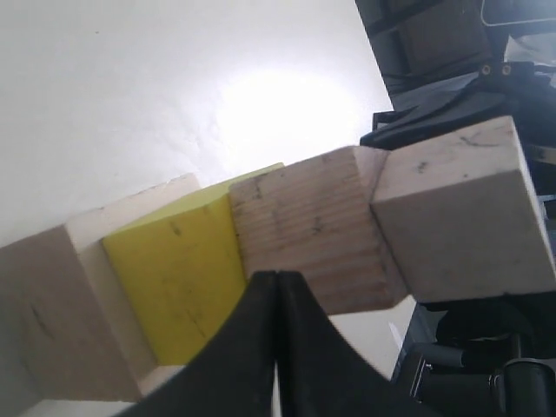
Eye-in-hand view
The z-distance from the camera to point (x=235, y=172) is 389 millimeters.
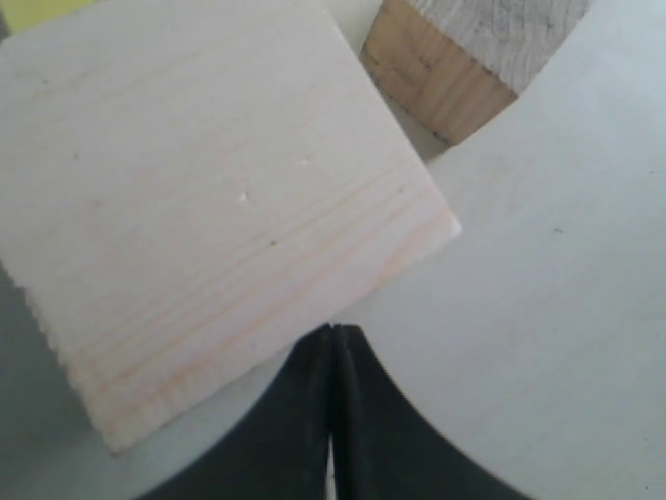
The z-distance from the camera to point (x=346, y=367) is 95 millimeters.
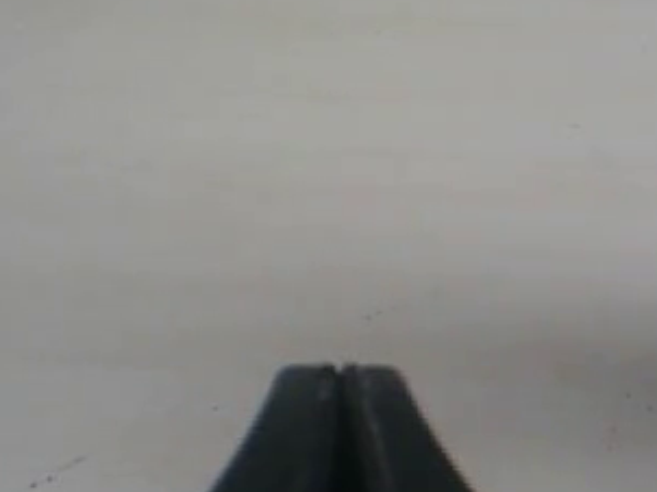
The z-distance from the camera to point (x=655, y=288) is 392 millimeters.
